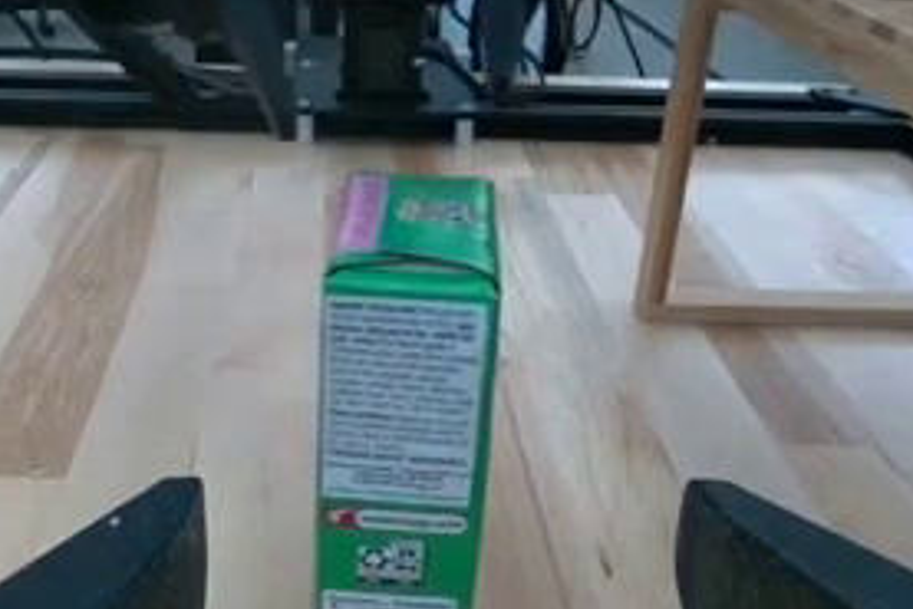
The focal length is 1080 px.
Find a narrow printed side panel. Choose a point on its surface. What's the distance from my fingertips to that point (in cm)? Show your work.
Where the fingertips would meet: pixel (447, 531), depth ~ 10.9 cm
Narrow printed side panel: pixel (403, 419), depth ~ 26.4 cm
Ahead = object depth - fingertip depth = 26.4 - 10.9 = 15.5 cm
Right of the fingertips ~ 0.4 cm
Down from the fingertips ~ -0.1 cm
Straight-line distance = sqrt(ahead**2 + right**2 + down**2) = sqrt(15.5**2 + 0.4**2 + (-0.1)**2) = 15.5 cm
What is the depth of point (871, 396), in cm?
45.7
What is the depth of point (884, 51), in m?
0.285
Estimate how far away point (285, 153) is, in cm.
72.3
